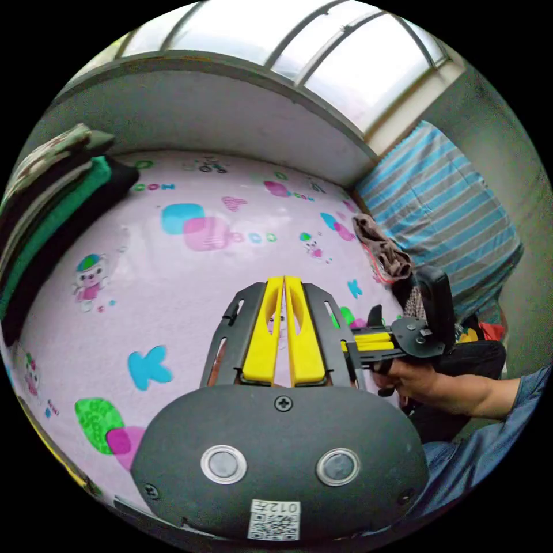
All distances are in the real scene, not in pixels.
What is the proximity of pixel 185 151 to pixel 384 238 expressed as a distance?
117.0 cm

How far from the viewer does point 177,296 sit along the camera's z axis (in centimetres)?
29.9

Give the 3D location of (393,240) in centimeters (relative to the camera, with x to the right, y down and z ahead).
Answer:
(81.4, -29.2, 95.0)

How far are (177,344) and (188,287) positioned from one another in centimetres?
12.2

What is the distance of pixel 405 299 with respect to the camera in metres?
0.741

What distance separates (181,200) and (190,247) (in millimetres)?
201

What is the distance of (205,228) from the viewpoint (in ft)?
1.350

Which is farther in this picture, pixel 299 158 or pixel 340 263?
pixel 299 158

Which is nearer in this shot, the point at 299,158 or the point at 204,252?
the point at 204,252

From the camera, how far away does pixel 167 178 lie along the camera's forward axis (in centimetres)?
44.6

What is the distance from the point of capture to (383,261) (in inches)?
30.20

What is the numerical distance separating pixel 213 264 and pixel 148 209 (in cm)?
28.0

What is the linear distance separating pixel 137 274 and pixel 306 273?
1.496 ft

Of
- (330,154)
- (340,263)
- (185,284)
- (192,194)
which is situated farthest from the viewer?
(330,154)

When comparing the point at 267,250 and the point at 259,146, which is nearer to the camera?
the point at 267,250

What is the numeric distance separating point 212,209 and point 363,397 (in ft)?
1.793

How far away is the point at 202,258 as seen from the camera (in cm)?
36.5

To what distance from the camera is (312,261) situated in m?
0.541

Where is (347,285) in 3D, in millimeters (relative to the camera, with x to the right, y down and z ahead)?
(258, 13, 576)

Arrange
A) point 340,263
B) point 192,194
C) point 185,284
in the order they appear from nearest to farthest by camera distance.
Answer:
point 185,284
point 192,194
point 340,263

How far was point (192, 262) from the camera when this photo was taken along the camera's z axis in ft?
1.146

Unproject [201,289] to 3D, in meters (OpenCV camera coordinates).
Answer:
(-0.169, 0.016, 0.330)

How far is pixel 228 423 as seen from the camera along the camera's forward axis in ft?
0.130
